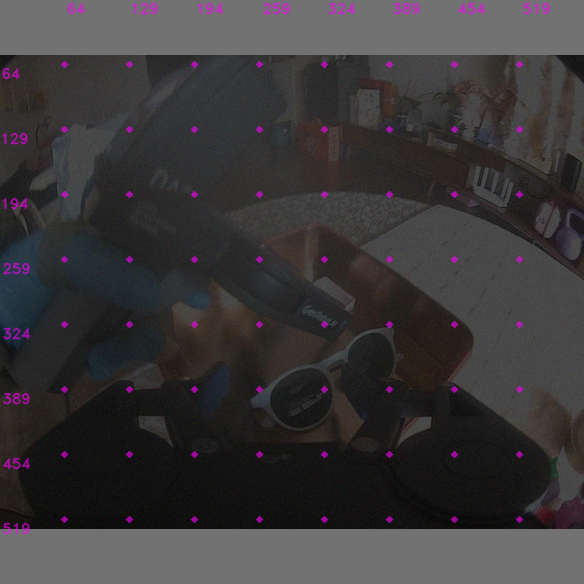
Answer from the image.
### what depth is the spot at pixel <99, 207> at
0.071 meters.

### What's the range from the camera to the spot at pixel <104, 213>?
0.072 meters.

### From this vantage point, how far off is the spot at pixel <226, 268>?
0.104 meters.

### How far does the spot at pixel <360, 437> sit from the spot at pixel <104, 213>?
0.102 meters.

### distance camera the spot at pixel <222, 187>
1.810 meters.

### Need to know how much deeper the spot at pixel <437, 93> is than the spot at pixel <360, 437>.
1.127 meters.

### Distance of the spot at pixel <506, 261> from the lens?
0.331 meters.

